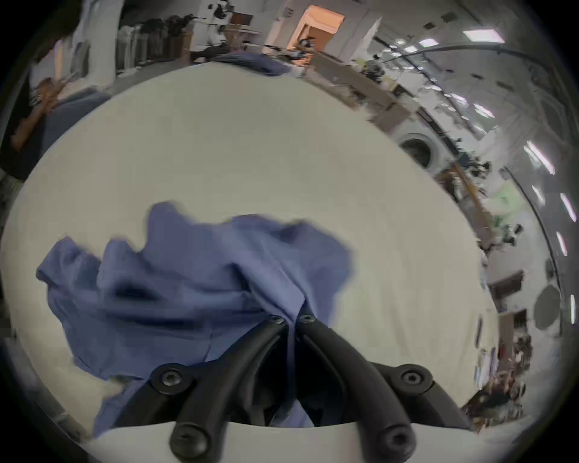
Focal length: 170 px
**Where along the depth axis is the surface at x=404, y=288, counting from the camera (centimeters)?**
26.1 centimeters

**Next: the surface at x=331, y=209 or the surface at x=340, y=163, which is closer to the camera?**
The surface at x=331, y=209

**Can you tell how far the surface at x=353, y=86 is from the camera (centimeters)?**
97.3 centimeters

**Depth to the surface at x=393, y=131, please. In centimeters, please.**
104.6 centimeters

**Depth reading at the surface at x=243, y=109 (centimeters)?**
28.4 centimeters

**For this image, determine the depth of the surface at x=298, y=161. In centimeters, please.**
27.1 centimeters

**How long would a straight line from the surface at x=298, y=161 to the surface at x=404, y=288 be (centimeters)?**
29.8 centimeters

